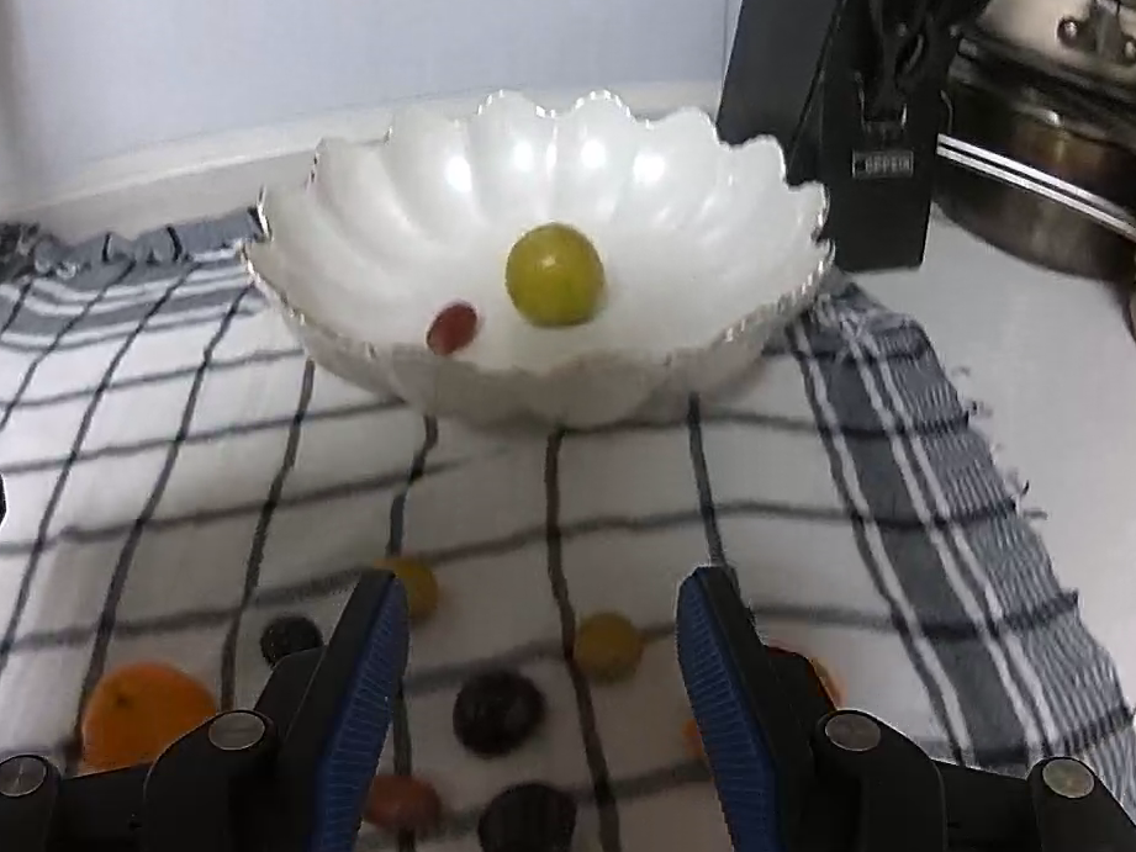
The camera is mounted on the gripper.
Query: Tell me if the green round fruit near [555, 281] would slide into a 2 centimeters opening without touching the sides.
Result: no
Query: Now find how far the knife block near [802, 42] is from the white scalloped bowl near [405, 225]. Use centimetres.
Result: 24.7
